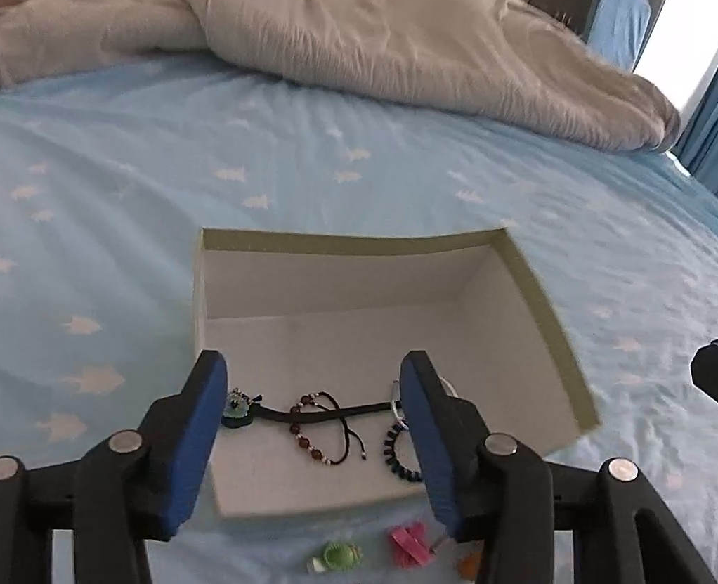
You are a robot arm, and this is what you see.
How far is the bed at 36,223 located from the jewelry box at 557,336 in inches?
19.1 inches.

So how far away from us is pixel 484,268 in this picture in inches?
14.2 inches.

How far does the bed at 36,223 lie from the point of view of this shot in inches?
13.7 inches.

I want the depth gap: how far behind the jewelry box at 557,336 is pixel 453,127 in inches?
13.9 inches.

